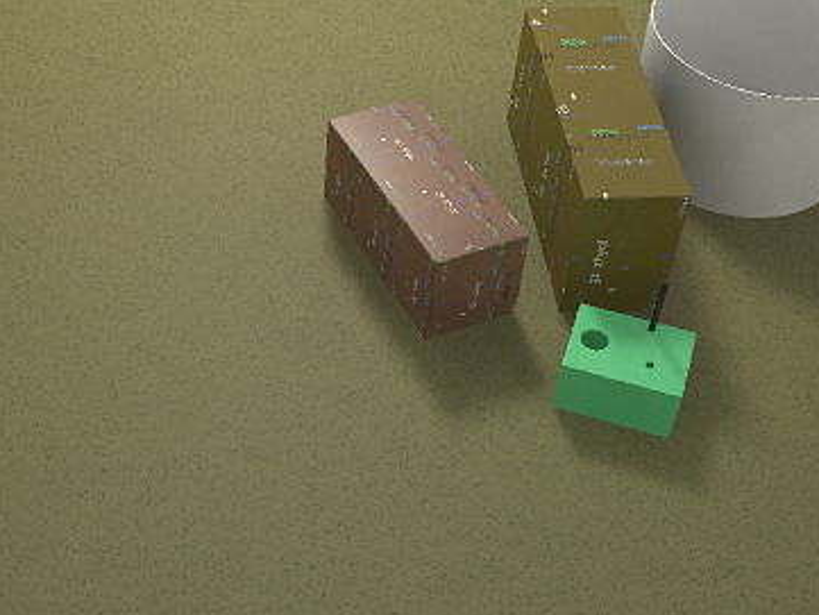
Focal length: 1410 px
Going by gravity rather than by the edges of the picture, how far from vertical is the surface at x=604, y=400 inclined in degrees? 0
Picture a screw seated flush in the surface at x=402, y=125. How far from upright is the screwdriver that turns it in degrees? 0
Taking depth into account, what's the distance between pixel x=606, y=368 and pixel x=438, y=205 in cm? 15.6
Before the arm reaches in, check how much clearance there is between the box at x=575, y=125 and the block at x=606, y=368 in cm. 2.9
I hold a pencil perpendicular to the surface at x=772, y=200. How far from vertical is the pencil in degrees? 87
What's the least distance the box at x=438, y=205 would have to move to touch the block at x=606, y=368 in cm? 4.5
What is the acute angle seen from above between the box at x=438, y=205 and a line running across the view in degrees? 62
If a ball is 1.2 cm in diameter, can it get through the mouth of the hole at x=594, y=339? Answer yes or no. yes
